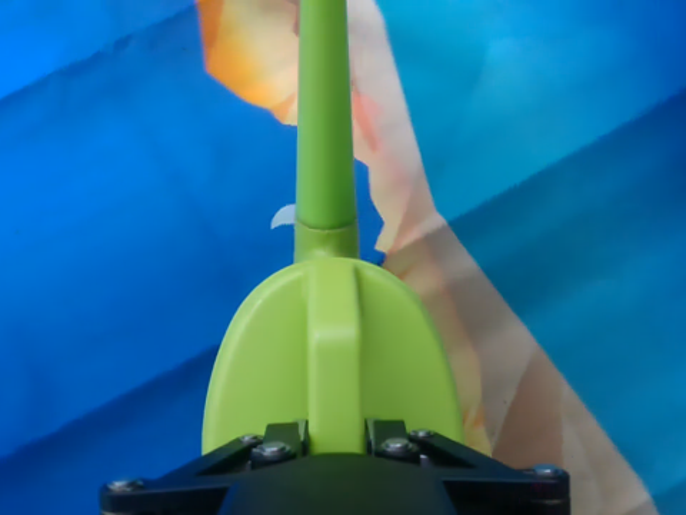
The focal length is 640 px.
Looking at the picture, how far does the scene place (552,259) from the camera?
0.467 m

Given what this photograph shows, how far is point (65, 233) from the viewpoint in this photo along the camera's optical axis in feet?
1.526

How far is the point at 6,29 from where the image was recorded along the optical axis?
0.473 meters

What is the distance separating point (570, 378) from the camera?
0.462 m

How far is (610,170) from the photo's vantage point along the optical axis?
0.470 meters

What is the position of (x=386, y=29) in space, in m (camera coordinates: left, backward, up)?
(-0.032, -0.475, 0.168)

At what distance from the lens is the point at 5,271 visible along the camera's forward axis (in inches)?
18.23

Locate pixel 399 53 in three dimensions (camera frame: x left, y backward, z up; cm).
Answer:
(-4.2, -47.5, 15.0)

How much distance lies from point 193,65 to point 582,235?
12.17 inches

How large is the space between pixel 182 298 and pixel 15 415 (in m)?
0.140

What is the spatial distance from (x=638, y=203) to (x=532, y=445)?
190 millimetres

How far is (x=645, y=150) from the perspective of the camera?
18.53 inches

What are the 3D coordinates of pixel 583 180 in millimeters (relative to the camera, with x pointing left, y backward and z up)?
(-175, -469, 56)

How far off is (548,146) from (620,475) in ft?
0.786

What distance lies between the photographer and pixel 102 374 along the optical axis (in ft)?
1.502

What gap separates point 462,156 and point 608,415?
0.695 ft

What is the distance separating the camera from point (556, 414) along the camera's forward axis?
46.1cm

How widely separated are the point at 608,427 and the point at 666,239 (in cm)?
14.1
